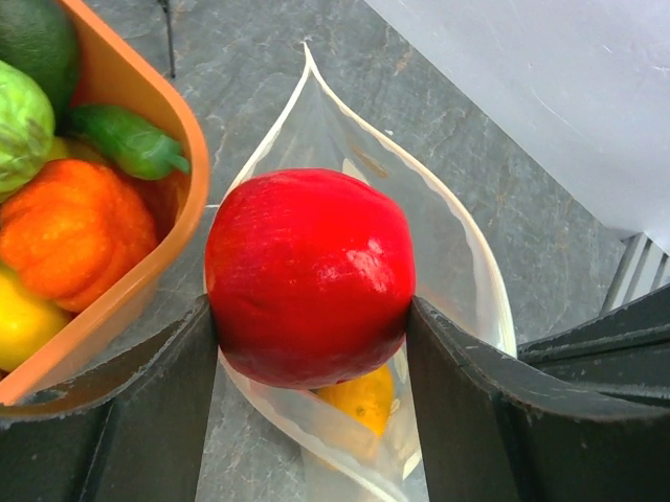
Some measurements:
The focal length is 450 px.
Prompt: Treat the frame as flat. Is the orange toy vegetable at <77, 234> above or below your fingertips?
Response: Above.

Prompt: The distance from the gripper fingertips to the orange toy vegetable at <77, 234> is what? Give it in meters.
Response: 0.135 m.

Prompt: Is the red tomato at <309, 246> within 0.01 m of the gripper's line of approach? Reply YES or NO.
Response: NO.

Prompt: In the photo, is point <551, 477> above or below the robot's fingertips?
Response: Below.

